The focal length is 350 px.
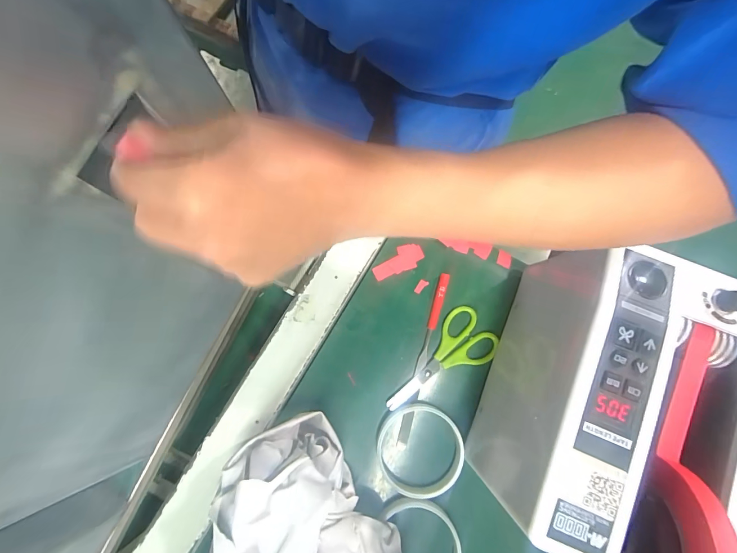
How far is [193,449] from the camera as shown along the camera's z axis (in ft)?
1.36

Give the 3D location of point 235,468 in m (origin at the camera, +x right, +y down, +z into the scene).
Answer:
(-0.111, 0.161, 0.292)

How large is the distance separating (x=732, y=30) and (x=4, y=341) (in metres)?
0.33

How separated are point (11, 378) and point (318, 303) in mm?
233

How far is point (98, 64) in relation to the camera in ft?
0.49

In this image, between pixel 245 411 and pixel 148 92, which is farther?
pixel 245 411

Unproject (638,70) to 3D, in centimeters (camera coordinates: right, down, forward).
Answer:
(14.7, -11.2, 19.0)

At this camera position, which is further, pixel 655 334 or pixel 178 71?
pixel 655 334

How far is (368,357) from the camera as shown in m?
0.37

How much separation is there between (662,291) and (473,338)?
167 mm

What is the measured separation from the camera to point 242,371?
0.45m

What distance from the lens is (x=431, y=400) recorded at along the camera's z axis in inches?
13.88

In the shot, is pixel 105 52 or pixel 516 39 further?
pixel 516 39

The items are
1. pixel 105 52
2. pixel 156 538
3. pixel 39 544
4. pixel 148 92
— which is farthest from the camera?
pixel 156 538

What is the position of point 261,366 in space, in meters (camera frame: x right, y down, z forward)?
(-0.110, 0.093, 0.361)

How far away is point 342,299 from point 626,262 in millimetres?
246

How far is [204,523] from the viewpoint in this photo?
0.34m

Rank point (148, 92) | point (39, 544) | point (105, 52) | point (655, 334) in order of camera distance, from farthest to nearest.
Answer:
point (39, 544) > point (655, 334) > point (148, 92) > point (105, 52)

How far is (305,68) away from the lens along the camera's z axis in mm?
293

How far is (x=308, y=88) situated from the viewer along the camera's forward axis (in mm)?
302

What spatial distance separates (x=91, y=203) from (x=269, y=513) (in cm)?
24.1

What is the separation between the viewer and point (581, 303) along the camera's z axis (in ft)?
0.82

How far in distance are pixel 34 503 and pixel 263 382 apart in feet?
0.58
